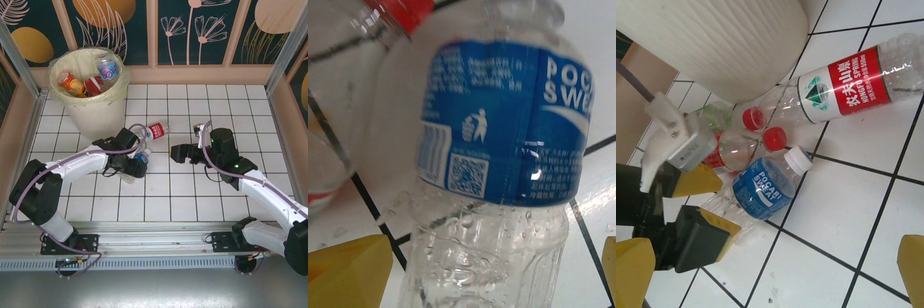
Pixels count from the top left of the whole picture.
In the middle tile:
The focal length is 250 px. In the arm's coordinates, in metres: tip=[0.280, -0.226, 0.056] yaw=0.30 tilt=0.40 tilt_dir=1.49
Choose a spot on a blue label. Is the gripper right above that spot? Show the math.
Blue label: at (501, 128)
Spot straight below the gripper: (483, 209)
Error right in the image: about -0.002 m
Error up in the image: about 0.044 m
Image right, in the arm's axes = (cos(yaw), sin(yaw)) = (cos(0.30), sin(0.30)) = (0.955, 0.296)
Image up, in the arm's axes = (-sin(yaw), cos(yaw)) = (-0.296, 0.955)
Move = error right * image right + error up * image up = -0.002 * (0.955, 0.296) + 0.044 * (-0.296, 0.955) = (-0.015, 0.041) m
Goal = tip + move = (0.280, -0.226) + (-0.015, 0.041) = (0.265, -0.185) m
Distance to move = sqrt((-0.015)^2 + 0.041^2) = 0.044 m
Lined up (within 0.02 m)? 0.044 >= 0.02, so no
